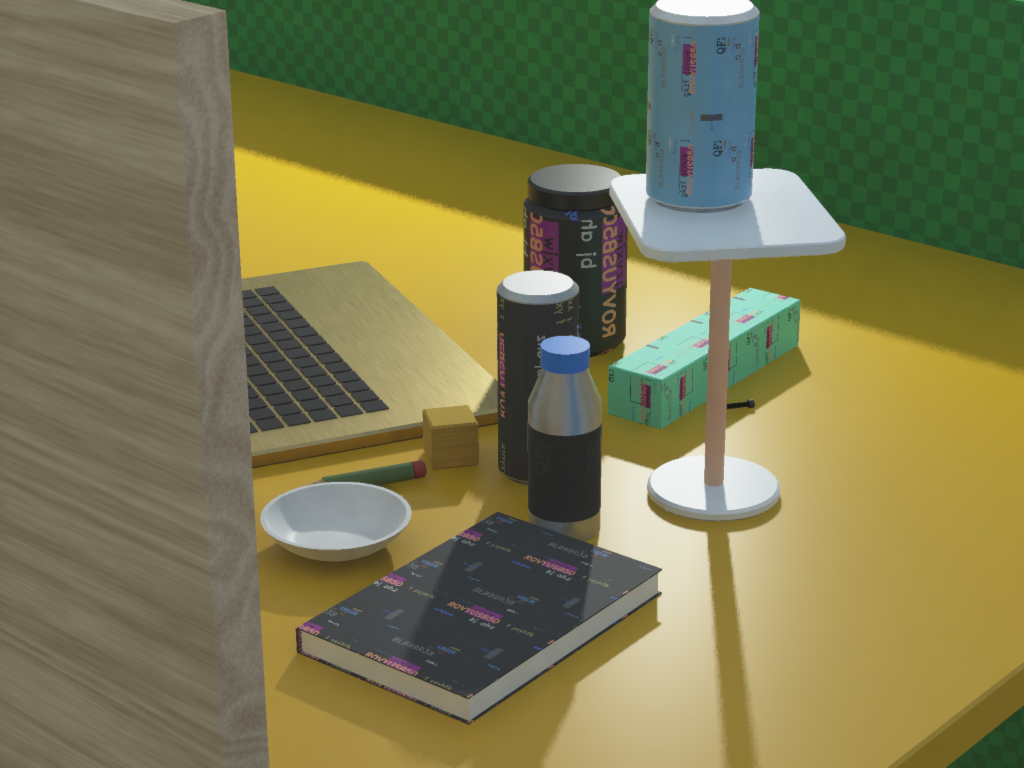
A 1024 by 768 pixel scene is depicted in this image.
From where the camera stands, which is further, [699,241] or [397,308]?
[397,308]

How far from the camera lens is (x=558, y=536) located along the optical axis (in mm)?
1328

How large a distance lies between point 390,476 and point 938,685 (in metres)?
0.404

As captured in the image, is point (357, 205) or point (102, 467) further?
point (357, 205)

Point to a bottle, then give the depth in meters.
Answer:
(565,441), 1.327 meters

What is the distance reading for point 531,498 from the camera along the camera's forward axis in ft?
4.453

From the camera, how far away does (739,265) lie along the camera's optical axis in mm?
1815

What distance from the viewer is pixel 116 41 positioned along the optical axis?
640mm

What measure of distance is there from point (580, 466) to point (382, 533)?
13.2cm

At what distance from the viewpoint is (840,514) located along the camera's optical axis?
54.77 inches

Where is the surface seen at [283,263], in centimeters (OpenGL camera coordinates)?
(-19.1, 10.1, -182.5)

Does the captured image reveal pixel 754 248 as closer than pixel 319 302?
Yes

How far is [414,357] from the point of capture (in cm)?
160.4

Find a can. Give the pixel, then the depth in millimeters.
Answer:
(701, 104), 1302 millimeters

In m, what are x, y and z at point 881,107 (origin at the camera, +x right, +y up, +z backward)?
(0.313, 0.234, -1.849)

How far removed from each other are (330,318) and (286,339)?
52 millimetres

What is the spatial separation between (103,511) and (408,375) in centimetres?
85.6

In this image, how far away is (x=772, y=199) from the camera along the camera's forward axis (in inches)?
53.38

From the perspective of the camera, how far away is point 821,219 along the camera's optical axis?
132.0cm
